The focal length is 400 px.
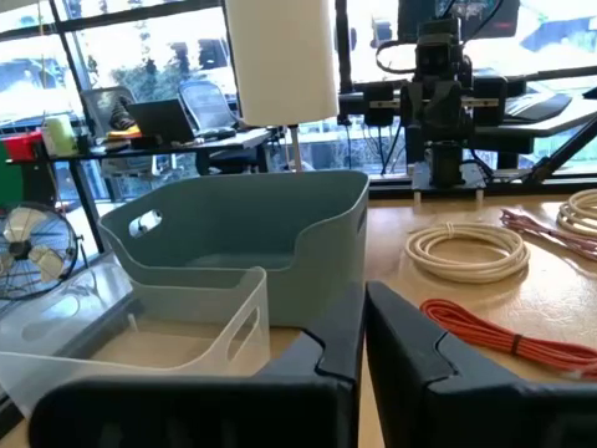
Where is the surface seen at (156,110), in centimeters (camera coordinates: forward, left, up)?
(233.8, 80.5, 64.6)

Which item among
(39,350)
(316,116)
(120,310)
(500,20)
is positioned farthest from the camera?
(500,20)

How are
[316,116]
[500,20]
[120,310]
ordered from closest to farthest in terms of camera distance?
1. [120,310]
2. [316,116]
3. [500,20]

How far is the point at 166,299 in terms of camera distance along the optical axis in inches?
16.49

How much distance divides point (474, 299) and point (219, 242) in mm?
350

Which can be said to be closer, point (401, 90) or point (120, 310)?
point (120, 310)

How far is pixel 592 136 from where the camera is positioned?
2.028 ft

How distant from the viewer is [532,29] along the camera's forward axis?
9.657 feet

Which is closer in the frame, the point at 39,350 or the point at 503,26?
the point at 39,350

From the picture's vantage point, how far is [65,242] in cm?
254.7

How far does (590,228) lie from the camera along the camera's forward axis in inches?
20.35

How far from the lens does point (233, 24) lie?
58.5 cm

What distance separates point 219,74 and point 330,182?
331.0 cm

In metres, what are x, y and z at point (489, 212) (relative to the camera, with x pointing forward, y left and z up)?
(0.634, -0.310, 0.019)

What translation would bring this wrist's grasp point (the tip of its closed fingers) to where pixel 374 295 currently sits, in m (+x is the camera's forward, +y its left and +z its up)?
(-0.015, -0.001, 0.003)

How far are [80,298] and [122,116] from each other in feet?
8.448

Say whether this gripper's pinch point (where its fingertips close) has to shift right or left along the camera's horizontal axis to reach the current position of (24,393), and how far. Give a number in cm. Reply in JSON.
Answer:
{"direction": "left", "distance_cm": 21.0}

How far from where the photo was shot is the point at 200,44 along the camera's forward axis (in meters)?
3.472

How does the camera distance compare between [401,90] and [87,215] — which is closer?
[401,90]

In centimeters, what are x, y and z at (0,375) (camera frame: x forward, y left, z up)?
(29.0, 20.7, -10.6)

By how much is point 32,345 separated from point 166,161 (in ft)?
9.927

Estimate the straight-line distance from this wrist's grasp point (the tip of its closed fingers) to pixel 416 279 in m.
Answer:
0.386

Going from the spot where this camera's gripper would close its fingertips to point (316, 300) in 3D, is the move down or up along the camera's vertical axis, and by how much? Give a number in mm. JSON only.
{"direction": "down", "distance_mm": 54}

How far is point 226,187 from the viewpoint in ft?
1.841

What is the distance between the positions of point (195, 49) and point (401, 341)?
12.612ft

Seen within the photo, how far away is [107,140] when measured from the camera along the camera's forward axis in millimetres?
2497
